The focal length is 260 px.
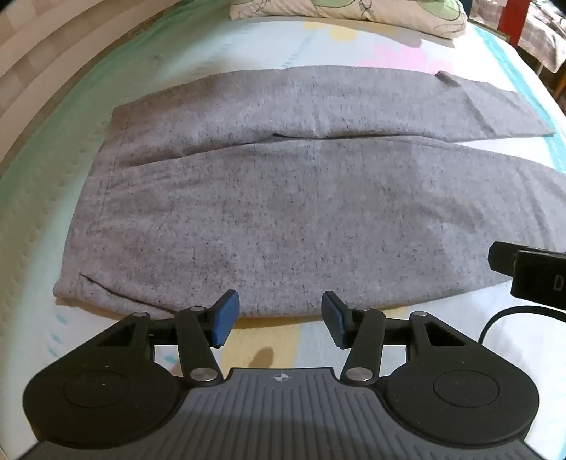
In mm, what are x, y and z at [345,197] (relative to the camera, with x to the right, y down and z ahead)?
(62, -36, 251)

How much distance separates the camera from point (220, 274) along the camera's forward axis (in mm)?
223

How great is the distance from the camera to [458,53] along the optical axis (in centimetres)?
43.5

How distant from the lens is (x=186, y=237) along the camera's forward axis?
0.781 feet

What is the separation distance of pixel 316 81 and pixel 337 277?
29.4 centimetres

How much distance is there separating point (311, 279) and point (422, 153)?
0.203m

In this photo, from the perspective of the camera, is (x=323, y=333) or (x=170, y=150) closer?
(x=323, y=333)

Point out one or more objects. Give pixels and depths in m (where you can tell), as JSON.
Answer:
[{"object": "bed", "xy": [42, 219]}, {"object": "grey pants", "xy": [283, 198], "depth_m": 0.252}]

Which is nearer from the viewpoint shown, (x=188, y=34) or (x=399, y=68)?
(x=399, y=68)

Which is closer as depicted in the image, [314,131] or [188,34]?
[314,131]

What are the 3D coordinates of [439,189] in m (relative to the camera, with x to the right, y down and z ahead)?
(0.175, -0.051, 0.252)

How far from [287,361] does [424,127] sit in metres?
0.333

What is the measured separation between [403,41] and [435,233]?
513 mm

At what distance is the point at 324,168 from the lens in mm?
265

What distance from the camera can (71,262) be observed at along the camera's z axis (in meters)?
0.237

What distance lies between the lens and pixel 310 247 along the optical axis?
0.231m

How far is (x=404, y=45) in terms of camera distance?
1.417ft

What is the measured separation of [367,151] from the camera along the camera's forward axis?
10.78 inches
